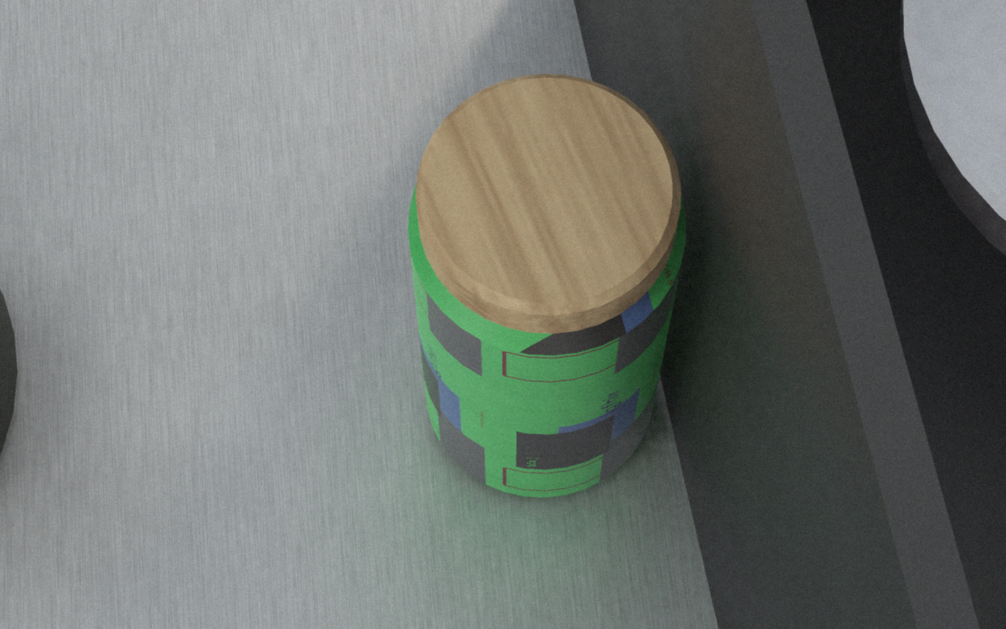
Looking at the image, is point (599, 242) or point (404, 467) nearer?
point (599, 242)

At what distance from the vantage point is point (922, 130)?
505 millimetres

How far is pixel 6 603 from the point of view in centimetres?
56.7

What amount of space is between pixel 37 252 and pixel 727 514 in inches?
8.59

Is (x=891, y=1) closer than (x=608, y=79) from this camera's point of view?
No

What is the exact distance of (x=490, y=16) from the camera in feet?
2.07

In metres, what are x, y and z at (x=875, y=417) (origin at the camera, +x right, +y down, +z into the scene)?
(0.062, 0.017, 0.354)

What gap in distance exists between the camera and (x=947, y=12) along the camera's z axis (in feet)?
1.79

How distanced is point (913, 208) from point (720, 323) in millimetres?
150

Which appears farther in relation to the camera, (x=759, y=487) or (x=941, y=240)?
(x=941, y=240)

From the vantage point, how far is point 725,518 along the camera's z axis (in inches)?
20.41

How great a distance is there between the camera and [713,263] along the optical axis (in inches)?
18.58

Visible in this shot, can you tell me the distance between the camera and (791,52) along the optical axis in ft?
1.25

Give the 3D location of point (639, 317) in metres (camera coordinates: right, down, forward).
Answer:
(0.030, 0.001, 0.471)

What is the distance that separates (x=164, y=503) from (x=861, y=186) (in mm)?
217

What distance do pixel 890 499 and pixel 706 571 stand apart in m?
0.22

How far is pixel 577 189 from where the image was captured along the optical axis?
46.2 centimetres
